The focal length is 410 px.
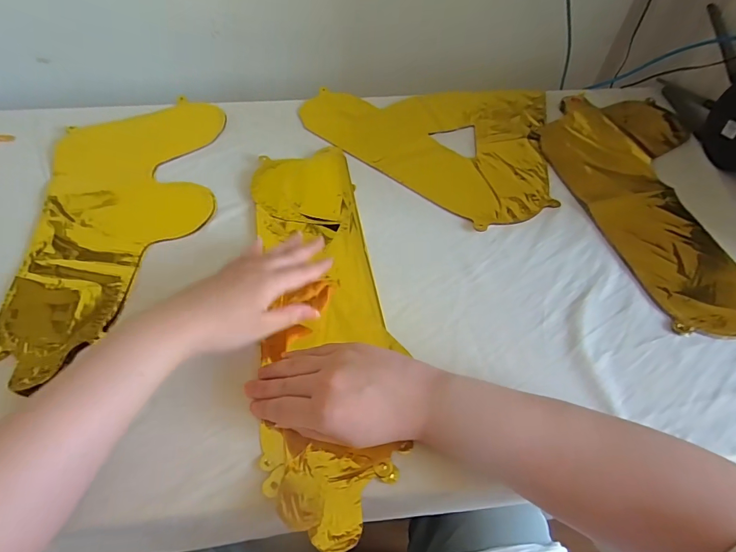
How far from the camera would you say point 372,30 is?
867 millimetres

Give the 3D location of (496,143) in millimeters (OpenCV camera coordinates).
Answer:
(183, -189, 589)

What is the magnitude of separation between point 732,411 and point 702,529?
168mm

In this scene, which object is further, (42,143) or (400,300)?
(42,143)

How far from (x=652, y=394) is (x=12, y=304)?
617 millimetres

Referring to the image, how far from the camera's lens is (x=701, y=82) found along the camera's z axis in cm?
61.2

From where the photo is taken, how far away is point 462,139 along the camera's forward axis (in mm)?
581

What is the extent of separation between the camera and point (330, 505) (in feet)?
1.023

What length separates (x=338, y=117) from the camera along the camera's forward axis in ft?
2.001

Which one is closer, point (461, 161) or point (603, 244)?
point (603, 244)

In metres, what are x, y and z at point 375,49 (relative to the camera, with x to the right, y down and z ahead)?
(0.015, -0.487, 0.882)

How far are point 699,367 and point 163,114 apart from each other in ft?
2.339

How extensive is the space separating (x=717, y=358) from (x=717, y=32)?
470mm

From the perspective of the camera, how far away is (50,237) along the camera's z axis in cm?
45.6

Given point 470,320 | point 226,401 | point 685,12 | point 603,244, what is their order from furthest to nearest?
point 685,12 > point 603,244 > point 470,320 > point 226,401

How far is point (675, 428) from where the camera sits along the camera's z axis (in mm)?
361

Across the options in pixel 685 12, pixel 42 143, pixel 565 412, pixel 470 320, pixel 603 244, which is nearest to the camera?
pixel 565 412

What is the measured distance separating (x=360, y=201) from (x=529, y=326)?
9.35 inches

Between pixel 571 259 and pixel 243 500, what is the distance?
408mm

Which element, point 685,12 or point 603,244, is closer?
point 603,244

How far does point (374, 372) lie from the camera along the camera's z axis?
31.9cm

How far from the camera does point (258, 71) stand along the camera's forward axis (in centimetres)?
93.9

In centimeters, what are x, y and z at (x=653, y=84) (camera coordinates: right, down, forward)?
(45.8, -30.8, 66.7)
